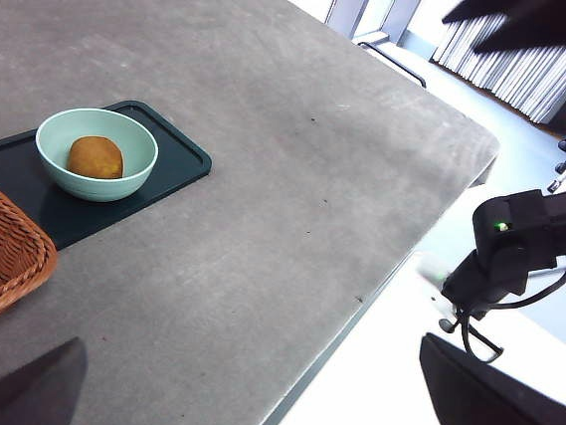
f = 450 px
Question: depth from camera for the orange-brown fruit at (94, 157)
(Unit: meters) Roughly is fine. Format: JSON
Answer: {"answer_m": 0.47}

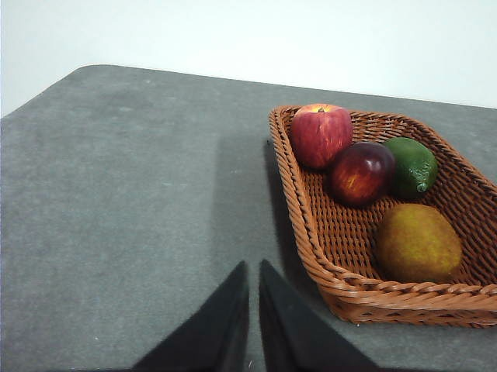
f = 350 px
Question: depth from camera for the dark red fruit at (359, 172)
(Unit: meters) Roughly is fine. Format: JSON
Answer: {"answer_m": 0.33}

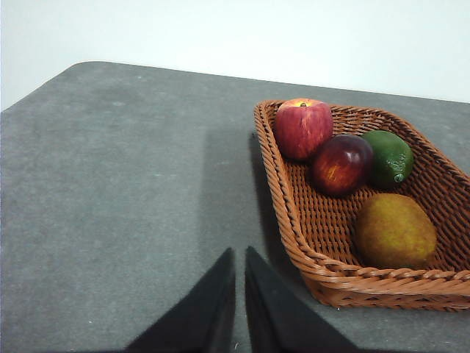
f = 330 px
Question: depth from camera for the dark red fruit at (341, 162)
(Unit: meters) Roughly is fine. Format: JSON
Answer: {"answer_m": 0.33}

